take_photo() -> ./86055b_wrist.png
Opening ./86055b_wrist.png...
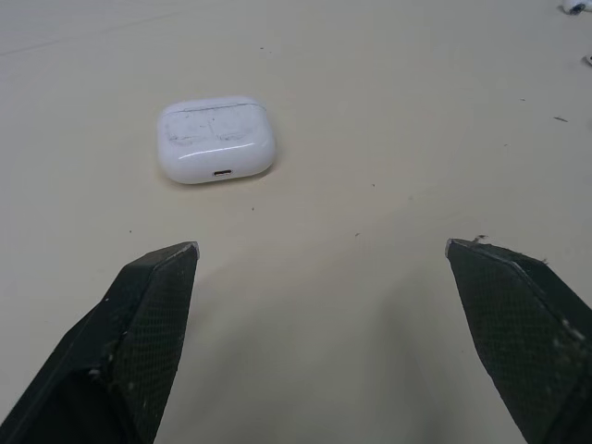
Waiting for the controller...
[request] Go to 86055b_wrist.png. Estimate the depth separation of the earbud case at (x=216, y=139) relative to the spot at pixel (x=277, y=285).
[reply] 0.9 in
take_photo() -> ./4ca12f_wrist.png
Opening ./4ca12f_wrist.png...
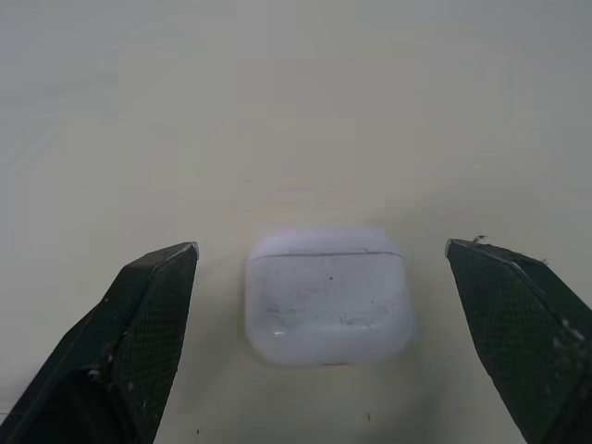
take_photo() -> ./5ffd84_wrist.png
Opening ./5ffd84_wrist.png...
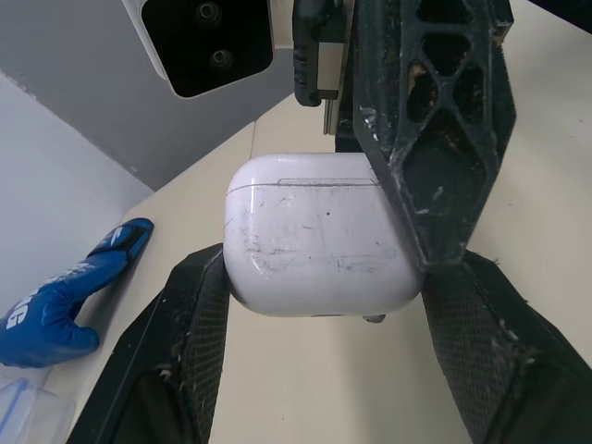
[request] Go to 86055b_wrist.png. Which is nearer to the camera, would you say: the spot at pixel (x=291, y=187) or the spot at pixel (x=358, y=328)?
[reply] the spot at pixel (x=358, y=328)
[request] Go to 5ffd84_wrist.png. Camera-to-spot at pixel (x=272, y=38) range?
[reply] 5.0 in
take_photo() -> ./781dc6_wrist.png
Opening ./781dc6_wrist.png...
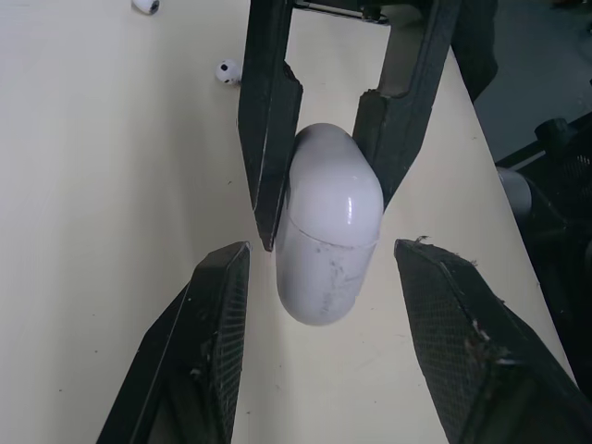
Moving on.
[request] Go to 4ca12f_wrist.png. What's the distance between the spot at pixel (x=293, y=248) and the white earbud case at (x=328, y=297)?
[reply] 0.7 in
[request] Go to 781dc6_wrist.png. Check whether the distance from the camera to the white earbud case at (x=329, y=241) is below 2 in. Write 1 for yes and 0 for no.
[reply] 0
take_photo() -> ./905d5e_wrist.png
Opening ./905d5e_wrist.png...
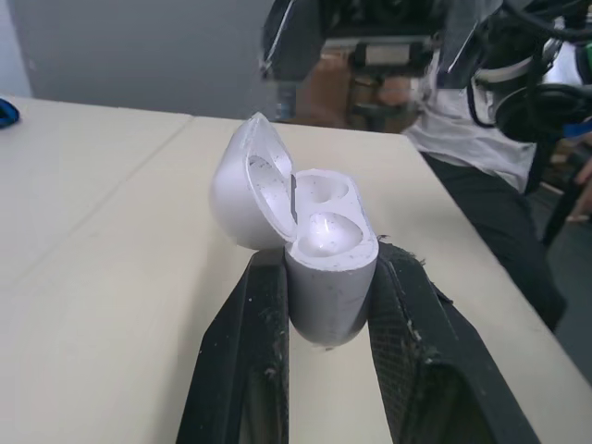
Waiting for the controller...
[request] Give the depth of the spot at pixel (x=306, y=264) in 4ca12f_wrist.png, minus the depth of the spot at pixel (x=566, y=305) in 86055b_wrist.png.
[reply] 1.8 in
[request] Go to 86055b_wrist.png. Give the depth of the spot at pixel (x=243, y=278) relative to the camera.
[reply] 5.3 in
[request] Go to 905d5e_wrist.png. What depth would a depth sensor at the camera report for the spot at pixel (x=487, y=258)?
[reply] 13.2 in
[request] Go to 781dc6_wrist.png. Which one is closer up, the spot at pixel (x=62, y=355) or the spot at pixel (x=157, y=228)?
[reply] the spot at pixel (x=62, y=355)
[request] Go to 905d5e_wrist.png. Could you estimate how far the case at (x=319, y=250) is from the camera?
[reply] 3.1 in
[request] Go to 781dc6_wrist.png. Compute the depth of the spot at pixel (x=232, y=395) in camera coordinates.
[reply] 2.9 in
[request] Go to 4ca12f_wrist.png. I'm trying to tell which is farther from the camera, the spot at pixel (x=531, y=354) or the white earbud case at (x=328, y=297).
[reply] the white earbud case at (x=328, y=297)
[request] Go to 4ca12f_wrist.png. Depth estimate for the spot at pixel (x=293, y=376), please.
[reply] 4.1 in
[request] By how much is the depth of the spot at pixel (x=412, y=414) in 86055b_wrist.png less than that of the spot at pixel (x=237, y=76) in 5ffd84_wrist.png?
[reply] 1.1 in
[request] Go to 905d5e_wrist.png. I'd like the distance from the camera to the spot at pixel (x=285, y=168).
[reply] 4.0 in
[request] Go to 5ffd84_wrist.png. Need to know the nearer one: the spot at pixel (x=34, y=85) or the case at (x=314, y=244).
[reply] the case at (x=314, y=244)
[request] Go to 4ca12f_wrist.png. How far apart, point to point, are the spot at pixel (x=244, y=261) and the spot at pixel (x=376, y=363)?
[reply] 2.1 in
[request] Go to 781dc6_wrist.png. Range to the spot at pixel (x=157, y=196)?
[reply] 7.7 in
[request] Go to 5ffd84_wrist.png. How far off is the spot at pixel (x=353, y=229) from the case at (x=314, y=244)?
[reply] 0.4 in
